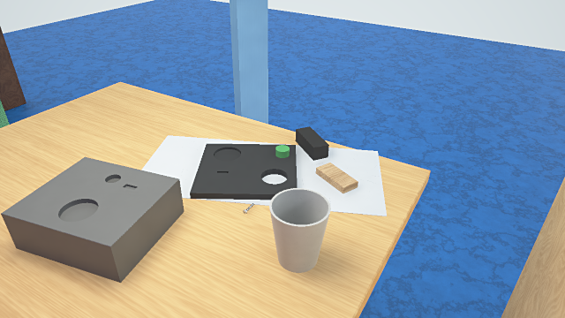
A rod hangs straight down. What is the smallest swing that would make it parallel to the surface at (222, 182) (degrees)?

90

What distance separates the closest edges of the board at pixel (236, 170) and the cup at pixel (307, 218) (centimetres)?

10.4

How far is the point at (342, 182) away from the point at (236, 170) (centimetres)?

19.8

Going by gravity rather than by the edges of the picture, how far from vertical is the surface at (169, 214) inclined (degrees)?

0

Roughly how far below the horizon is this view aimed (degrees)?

32

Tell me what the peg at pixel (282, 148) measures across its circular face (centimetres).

2.7

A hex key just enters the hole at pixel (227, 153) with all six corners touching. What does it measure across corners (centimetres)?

5.5

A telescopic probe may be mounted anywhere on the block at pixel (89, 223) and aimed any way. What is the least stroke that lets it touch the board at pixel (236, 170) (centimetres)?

3.4

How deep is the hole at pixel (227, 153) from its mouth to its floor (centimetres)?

0.5

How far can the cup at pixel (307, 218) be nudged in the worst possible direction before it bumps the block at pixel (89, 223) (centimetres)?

17.1

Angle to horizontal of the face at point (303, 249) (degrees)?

82

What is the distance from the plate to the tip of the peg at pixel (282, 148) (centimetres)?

1.4

